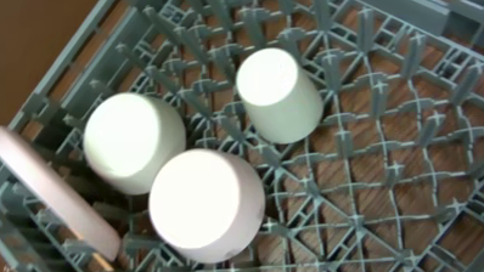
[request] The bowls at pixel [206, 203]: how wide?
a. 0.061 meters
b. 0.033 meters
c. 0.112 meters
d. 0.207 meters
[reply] c. 0.112 meters
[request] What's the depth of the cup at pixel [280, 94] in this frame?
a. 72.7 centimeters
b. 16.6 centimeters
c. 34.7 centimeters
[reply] c. 34.7 centimeters
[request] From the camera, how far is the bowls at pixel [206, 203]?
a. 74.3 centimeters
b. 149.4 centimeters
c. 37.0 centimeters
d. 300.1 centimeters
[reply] c. 37.0 centimeters
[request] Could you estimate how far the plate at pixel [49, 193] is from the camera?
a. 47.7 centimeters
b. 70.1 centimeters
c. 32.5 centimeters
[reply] c. 32.5 centimeters
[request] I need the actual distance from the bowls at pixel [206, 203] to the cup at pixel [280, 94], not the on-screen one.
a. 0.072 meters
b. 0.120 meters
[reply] b. 0.120 meters
